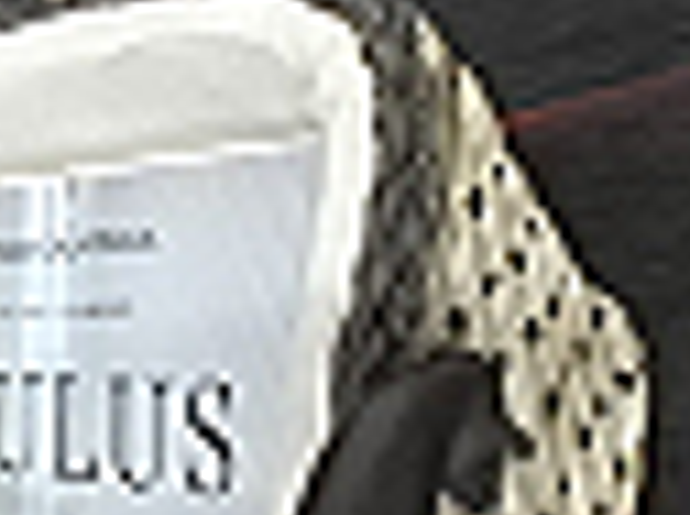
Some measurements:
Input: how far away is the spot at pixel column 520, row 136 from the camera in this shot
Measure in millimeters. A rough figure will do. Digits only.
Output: 812
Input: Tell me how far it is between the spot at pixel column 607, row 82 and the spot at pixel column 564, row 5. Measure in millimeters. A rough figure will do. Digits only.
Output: 74
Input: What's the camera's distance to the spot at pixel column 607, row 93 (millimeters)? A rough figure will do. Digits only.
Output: 795
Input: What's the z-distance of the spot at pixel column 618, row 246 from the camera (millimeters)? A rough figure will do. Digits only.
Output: 771
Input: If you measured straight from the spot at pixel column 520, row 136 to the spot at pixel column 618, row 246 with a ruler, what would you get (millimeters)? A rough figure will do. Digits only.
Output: 114
